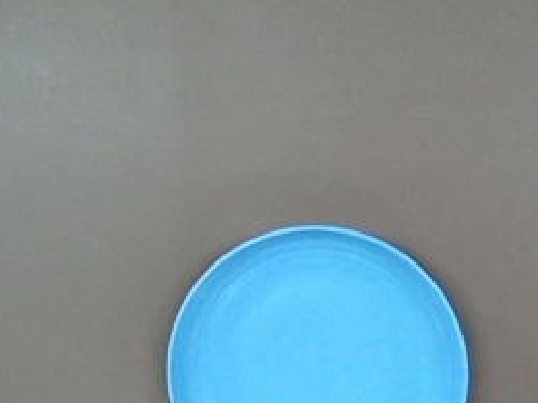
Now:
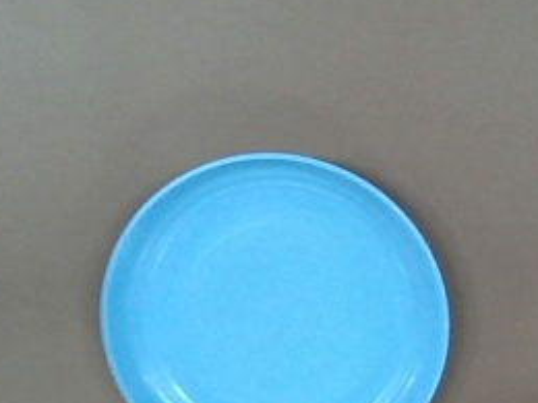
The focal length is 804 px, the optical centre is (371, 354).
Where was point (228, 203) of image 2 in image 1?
[284, 267]
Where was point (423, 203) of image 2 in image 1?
[449, 277]
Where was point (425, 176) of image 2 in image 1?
[452, 254]
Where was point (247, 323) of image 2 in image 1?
[291, 372]
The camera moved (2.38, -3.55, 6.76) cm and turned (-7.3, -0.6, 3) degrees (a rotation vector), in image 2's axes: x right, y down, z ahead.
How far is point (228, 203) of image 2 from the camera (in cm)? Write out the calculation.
Match in image 1: (284, 267)
Lens distortion: small
With the camera's turn undone = (284, 267) rotated by (7.3, 0.6, -3) degrees = (283, 166)
Disparity in x = 283 − 228 = 55 px
Pixels from centre = 283 − 371 = -88 px
Depth = (focal length × move right − pixels from centre × move ahead) ÷ disparity = (804 × 2.38 − (-88) × 6.76) ÷ 55 = (1913.52 − (-594.88)) ÷ 55 = 2508.4 ÷ 55 = 45.6 cm
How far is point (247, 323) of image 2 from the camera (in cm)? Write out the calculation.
Match in image 1: (291, 372)
Lens distortion: small
With the camera's turn undone = (291, 372) rotated by (7.3, 0.6, -3) degrees = (297, 273)
Disparity in x = 297 − 247 = 50 px
Pixels from centre = 297 − 371 = -74 px
Depth = (focal length × move right − pixels from centre × move ahead) ÷ disparity = (804 × 2.38 − (-74) × 6.76) ÷ 50 = (1913.52 − (-500.24)) ÷ 50 = 2413.76 ÷ 50 = 48.3 cm
